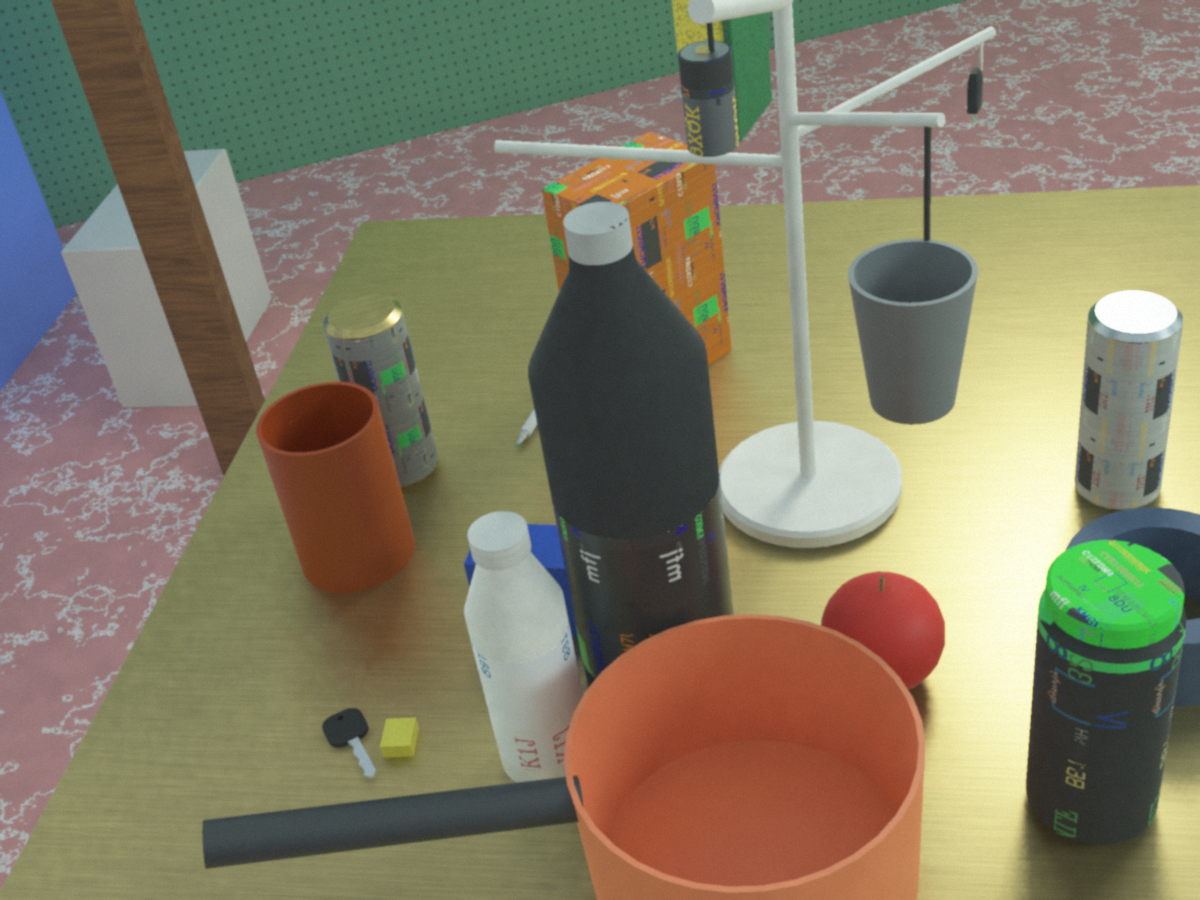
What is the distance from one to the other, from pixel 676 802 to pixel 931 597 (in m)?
0.18

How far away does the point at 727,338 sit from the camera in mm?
1119

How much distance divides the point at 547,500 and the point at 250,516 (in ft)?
0.70

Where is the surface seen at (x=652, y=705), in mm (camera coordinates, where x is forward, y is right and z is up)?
(783, 28, -135)

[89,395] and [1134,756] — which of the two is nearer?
[1134,756]

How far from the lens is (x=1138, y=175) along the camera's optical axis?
3068 mm

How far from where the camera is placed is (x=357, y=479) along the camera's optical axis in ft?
3.01

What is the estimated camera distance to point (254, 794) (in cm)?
83.9

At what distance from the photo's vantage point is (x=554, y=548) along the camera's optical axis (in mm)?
888

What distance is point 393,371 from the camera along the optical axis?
98.8 cm

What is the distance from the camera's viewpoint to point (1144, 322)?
33.83 inches

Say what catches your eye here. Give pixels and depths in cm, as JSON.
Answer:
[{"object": "cup", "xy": [913, 334], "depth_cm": 76.5}, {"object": "plug", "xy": [974, 93], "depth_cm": 87.7}]

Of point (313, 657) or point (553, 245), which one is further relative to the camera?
point (553, 245)

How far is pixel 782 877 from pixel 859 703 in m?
0.10

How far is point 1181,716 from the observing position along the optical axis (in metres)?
0.80

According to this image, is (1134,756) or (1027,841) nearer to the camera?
(1134,756)

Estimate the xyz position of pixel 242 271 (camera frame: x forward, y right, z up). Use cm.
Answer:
(297.9, -71.9, 35.9)
